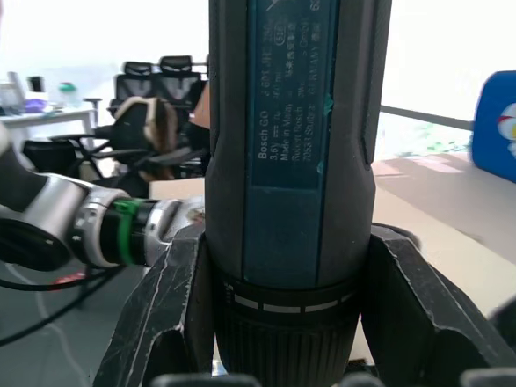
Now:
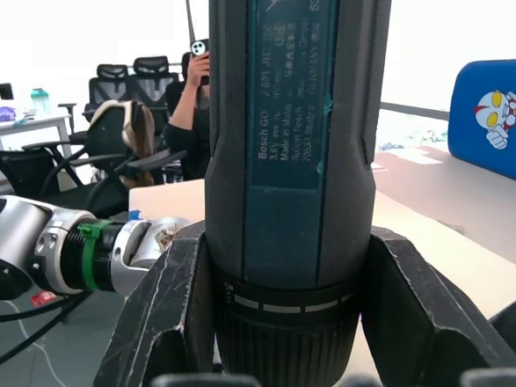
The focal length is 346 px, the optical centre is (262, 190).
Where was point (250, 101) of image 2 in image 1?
on the gripper
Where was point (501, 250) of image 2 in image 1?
out of view
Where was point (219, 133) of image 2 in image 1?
on the gripper
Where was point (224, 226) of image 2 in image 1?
on the gripper
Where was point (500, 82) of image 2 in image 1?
out of view
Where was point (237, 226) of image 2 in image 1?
on the gripper
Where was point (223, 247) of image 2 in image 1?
on the gripper
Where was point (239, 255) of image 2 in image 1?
on the gripper
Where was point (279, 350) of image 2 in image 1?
on the gripper
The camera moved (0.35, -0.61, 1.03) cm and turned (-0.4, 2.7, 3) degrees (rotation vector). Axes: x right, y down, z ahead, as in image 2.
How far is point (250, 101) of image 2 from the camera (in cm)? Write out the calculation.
Match in image 1: it moves with the camera, so can't triangulate
Depth ≈ 6.3 cm
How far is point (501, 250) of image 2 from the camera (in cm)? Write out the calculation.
Match in image 1: out of view, so can't triangulate
Depth ≈ 38.1 cm
